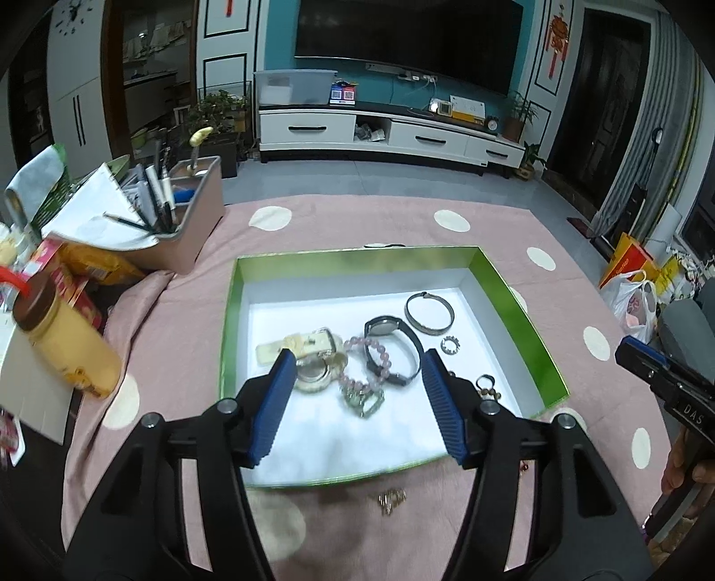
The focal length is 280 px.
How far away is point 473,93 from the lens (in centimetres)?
167.6

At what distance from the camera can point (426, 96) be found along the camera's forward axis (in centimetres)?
169.2

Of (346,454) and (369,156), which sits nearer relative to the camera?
(346,454)

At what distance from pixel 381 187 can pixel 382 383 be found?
1.45 m

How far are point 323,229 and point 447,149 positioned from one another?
1.73 m

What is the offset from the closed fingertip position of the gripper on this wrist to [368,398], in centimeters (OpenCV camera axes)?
(1.1, 7.2, 10.9)

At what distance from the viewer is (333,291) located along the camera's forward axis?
0.31m

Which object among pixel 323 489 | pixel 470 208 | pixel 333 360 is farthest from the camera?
pixel 470 208

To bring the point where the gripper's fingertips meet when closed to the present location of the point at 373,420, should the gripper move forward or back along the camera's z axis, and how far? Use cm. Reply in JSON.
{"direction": "forward", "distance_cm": 9.6}

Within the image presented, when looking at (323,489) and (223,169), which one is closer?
(323,489)

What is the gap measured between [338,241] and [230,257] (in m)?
0.16

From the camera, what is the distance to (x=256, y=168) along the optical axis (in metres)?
1.57

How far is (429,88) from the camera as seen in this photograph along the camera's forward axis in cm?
163.8

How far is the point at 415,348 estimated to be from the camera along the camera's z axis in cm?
28.6

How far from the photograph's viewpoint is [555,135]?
1.94 meters

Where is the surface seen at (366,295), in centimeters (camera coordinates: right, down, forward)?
(1.1, 1.4, 32.6)

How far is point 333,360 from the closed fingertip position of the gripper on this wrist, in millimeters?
122

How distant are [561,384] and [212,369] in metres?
0.34

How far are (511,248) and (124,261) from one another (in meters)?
0.62

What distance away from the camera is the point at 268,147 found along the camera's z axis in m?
1.54

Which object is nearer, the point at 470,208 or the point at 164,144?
the point at 164,144

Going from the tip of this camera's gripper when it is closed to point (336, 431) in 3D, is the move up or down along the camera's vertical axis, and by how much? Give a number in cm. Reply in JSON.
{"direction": "down", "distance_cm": 9.5}

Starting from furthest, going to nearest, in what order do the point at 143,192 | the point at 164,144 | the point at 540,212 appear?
the point at 540,212
the point at 164,144
the point at 143,192

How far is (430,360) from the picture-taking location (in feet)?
0.35

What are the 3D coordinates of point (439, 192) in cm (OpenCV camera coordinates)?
(51.4, -56.8, 159.5)

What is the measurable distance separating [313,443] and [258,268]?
17.4 cm

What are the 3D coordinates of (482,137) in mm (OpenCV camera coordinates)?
(938, -1088, 1692)
